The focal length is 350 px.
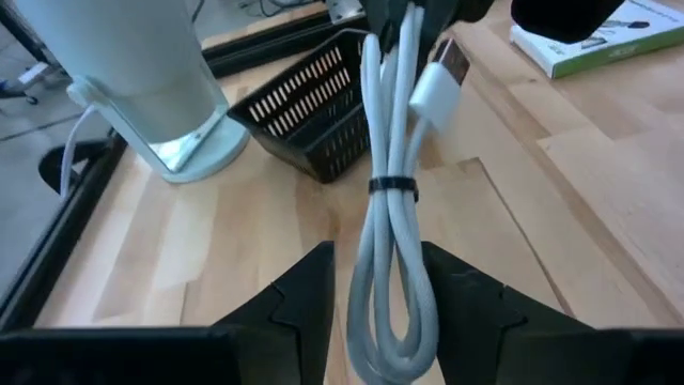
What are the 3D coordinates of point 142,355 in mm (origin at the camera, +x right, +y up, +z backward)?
(-21, -16, -35)

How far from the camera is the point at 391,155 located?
3.99 inches

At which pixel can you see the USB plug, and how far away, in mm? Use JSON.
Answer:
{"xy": [440, 79], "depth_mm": 106}

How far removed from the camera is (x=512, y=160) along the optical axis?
25.2 centimetres

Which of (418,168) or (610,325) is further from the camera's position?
(418,168)

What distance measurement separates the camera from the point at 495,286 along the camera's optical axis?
7.4 cm

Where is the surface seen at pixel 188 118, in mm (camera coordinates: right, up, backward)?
(-139, 69, -305)

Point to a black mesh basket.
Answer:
(310, 118)

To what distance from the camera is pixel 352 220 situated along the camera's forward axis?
9.99 inches

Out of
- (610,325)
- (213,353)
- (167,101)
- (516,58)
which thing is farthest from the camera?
(516,58)

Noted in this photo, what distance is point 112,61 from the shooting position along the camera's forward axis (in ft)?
0.804

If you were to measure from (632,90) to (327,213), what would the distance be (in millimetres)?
257

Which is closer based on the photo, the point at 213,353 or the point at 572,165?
the point at 213,353

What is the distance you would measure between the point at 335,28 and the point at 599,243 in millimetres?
386

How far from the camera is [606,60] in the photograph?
0.962ft

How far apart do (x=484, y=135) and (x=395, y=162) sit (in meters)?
0.204

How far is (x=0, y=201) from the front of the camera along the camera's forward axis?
6.845ft

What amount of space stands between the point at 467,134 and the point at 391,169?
0.672 ft

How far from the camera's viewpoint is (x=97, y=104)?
260mm
